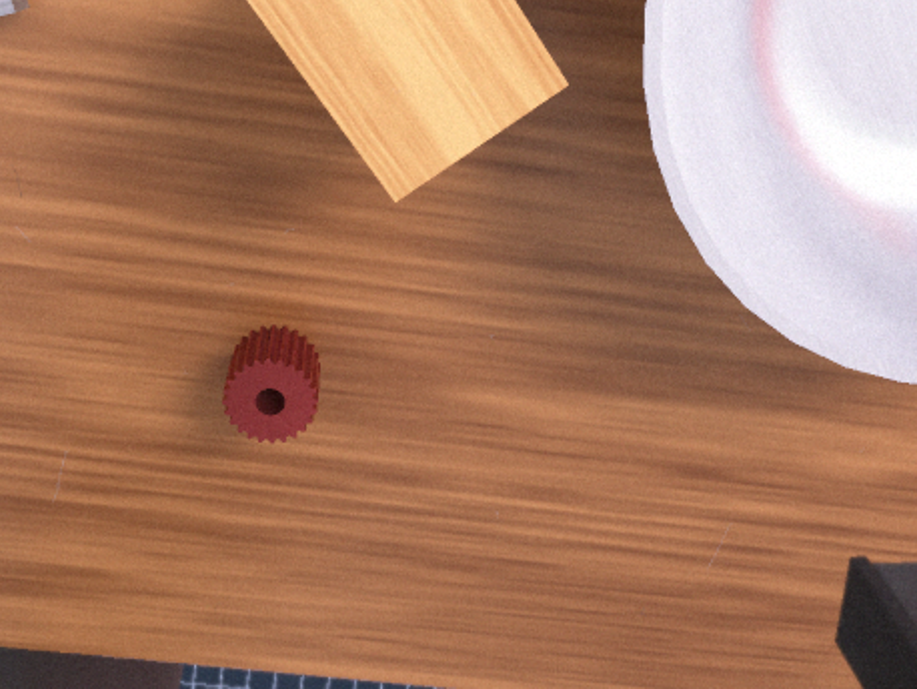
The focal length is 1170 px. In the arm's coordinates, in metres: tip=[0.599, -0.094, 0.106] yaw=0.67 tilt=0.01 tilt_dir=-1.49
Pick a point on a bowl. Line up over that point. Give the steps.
Bowl: pixel (857, 157)
Where the gripper would land: (358, 155)
Gap right in the image ≈ 0.103 m
Gap up in the image ≈ -0.001 m
Image right, in the arm's axes = (cos(yaw), sin(yaw)) = (cos(0.67), sin(0.67)) = (0.784, 0.621)
Image up, in the arm's axes = (-sin(yaw), cos(yaw)) = (-0.621, 0.784)
Move = gap right × image right + gap up × image up = 0.103 × (0.784, 0.621) + (-0.001) × (-0.621, 0.784) = (0.081, 0.063) m
Goal = tip + move = (0.599, -0.094) + (0.081, 0.063) = (0.680, -0.031) m
Distance to move = √(0.081² + 0.063²) = 0.103 m
Lined up before the move (within 0.02 m)? 0.103 ≥ 0.02, so no
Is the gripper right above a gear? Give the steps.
Gear: pixel (281, 371)
Where the gripper would land: (358, 155)
Gap right in the image ≈ -0.017 m
Gap up in the image ≈ -0.041 m
Image right, in the arm's axes = (cos(yaw), sin(yaw)) = (cos(0.67), sin(0.67)) = (0.784, 0.621)
Image up, in the arm's axes = (-sin(yaw), cos(yaw)) = (-0.621, 0.784)
Move = gap right × image right + gap up × image up = -0.017 × (0.784, 0.621) + (-0.041) × (-0.621, 0.784) = (0.012, -0.043) m
Goal = tip + move = (0.599, -0.094) + (0.012, -0.043) = (0.611, -0.137) m
Distance to move = √(0.012² + (-0.043)²) = 0.045 m
Lined up (within 0.02 m)? 0.045 ≥ 0.02, so no
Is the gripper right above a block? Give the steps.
Block: pixel (407, 59)
Where the gripper would land: (358, 155)
Gap right in the image ≈ 0.009 m
Gap up in the image ≈ 0.029 m
Image right, in the arm's axes = (cos(yaw), sin(yaw)) = (cos(0.67), sin(0.67)) = (0.784, 0.621)
Image up, in the arm's axes = (-sin(yaw), cos(yaw)) = (-0.621, 0.784)
Move = gap right × image right + gap up × image up = 0.009 × (0.784, 0.621) + 0.029 × (-0.621, 0.784) = (-0.011, 0.028) m
Goal = tip + move = (0.599, -0.094) + (-0.011, 0.028) = (0.588, -0.066) m
Distance to move = √((-0.011)² + 0.028²) = 0.030 m
Lined up (within 0.02 m)? 0.030 ≥ 0.02, so no
